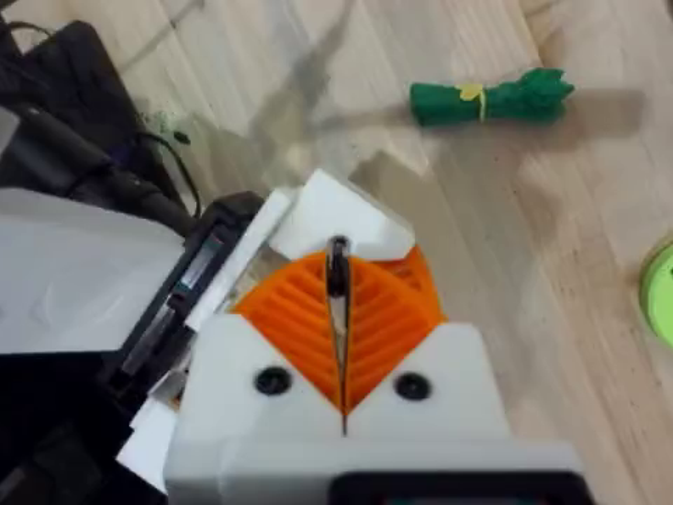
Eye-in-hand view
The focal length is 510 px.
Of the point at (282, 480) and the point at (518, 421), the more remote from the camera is the point at (518, 421).
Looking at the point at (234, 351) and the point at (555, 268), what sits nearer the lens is the point at (234, 351).
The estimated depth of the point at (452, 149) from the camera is 14.5 inches.
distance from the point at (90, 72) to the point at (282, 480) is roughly 15.5 inches
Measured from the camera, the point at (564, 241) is 14.5 inches away.
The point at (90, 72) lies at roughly 15.7 inches from the camera.
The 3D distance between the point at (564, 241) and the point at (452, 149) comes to 4.1 inches.
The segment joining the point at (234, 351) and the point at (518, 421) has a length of 13.0 inches.
